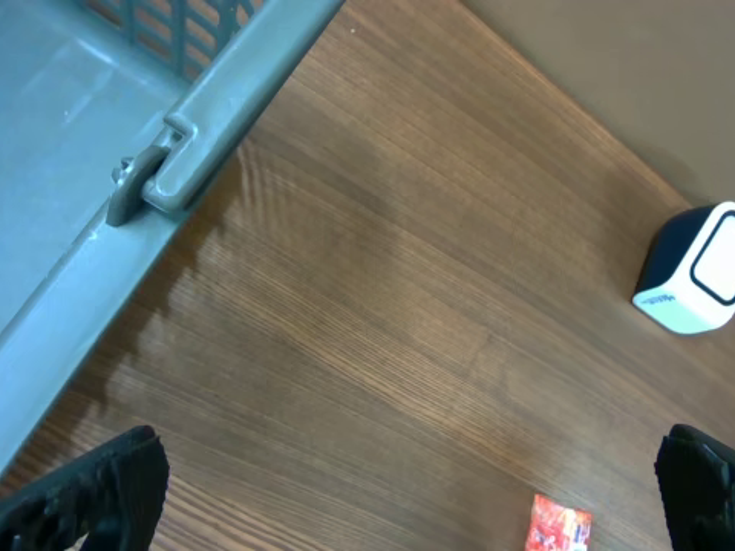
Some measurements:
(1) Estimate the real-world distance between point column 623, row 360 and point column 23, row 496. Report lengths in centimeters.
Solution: approx 53.3 centimeters
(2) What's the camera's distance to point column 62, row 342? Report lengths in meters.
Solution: 0.217 meters, roughly.
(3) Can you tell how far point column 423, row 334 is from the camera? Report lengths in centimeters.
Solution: Point column 423, row 334 sits about 43.8 centimeters away.
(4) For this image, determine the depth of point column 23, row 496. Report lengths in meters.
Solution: The depth is 0.072 meters.
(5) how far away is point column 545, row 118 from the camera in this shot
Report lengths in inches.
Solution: The depth is 20.2 inches.
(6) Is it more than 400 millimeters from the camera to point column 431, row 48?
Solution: Yes.
